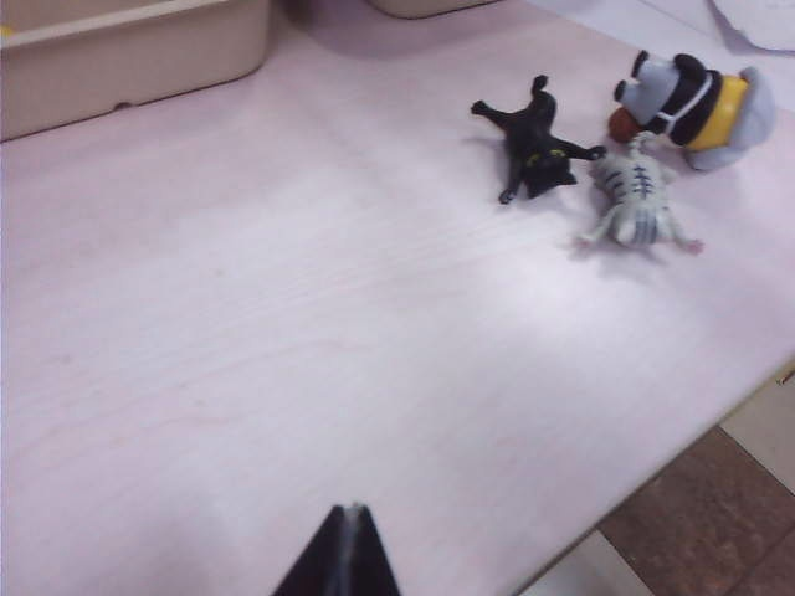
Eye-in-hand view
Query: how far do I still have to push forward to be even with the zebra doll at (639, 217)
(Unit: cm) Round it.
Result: 13
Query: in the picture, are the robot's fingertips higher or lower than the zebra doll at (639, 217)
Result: lower
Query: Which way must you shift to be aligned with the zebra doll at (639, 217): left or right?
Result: right
